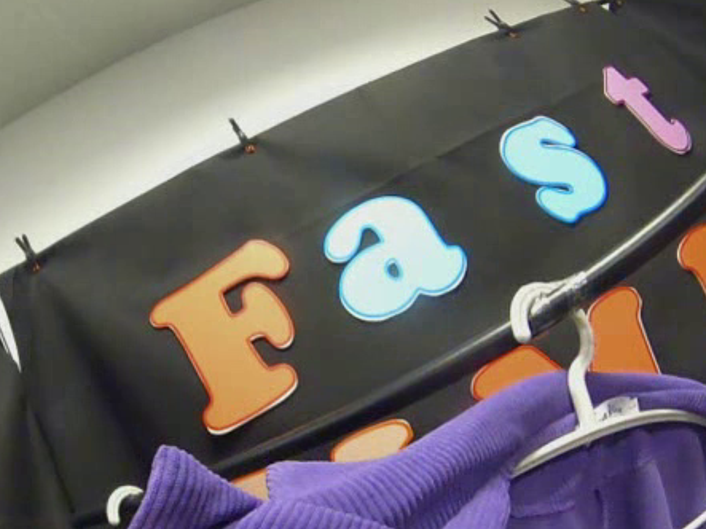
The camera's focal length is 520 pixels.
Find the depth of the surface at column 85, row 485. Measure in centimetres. 71.1
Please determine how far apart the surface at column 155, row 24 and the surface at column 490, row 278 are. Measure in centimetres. 180.0
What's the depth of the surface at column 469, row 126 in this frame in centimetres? 103.8
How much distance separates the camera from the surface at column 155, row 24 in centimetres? 184.5
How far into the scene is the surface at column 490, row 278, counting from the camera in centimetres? 86.0
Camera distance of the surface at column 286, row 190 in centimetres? 101.2
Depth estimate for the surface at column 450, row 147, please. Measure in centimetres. 101.5
